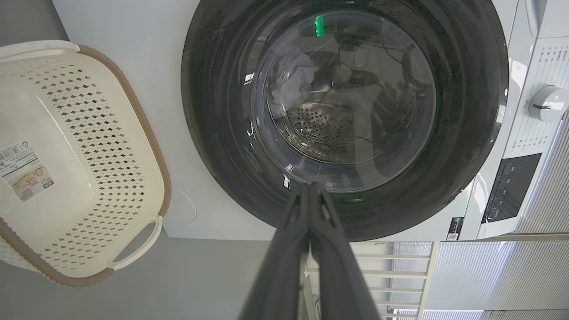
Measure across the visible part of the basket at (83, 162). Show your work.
Real size ≈ 29.4 cm
Edges: (83, 46), (83, 285)
Apparent size = 285 − 46 = 239 px
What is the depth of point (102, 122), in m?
0.385
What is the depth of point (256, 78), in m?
0.382
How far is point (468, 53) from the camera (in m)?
0.298
